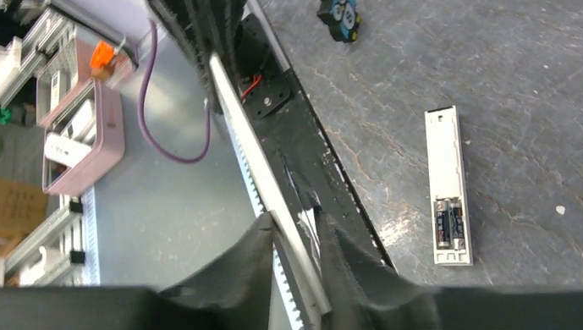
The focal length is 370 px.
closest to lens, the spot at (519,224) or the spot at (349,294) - the spot at (349,294)
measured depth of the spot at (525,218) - 30.9 cm
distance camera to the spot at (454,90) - 38.1 cm
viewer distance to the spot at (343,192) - 41.7 cm
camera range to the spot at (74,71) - 87.6 cm
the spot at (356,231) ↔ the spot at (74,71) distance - 81.2 cm
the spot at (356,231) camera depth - 39.3 cm
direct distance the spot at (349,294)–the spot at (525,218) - 31.0 cm
